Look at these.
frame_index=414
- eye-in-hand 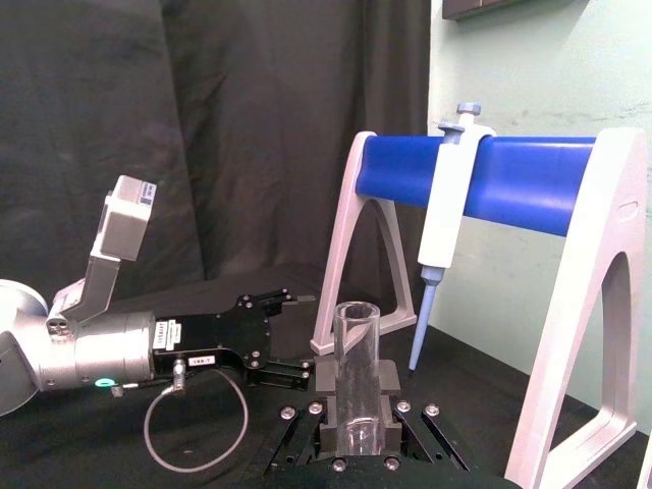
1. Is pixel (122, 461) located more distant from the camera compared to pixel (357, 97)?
No
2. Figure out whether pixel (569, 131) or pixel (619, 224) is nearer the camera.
pixel (619, 224)
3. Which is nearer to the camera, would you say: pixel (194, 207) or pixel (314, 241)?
pixel (194, 207)
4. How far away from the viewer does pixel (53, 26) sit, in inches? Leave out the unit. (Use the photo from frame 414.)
22.2
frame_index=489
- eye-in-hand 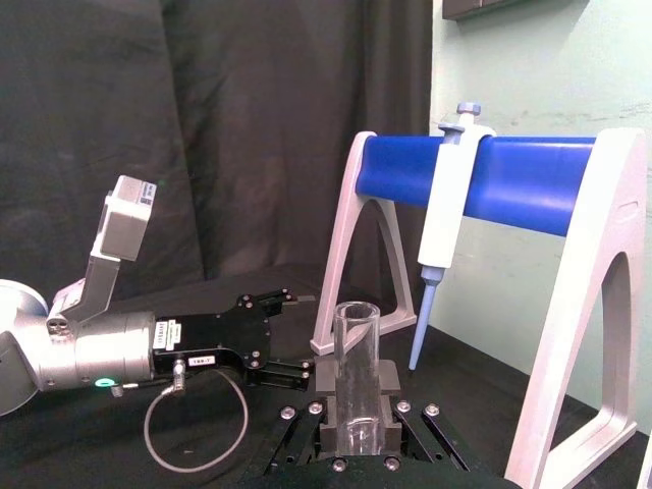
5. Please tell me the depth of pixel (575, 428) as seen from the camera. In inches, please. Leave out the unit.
15.5
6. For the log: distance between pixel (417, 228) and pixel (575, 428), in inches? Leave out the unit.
21.9
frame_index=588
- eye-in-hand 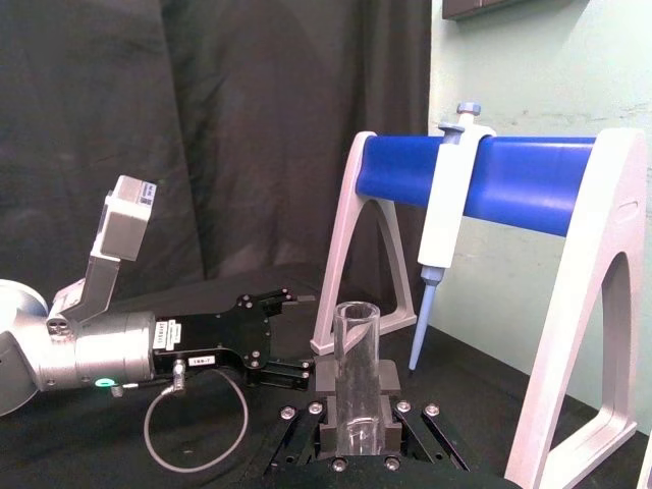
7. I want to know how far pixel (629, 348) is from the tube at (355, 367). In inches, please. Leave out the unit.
12.1
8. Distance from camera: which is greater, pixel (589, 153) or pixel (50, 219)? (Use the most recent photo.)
pixel (50, 219)
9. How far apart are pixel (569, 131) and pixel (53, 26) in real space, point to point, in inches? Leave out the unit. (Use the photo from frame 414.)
31.5
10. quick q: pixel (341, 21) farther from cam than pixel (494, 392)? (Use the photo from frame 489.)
Yes
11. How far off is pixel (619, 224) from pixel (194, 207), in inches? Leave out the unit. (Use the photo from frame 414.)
25.8
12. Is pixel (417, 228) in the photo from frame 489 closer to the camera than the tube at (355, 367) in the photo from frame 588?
No
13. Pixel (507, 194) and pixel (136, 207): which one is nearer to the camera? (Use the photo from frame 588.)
pixel (136, 207)
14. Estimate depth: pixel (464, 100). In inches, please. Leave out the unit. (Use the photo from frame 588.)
31.8
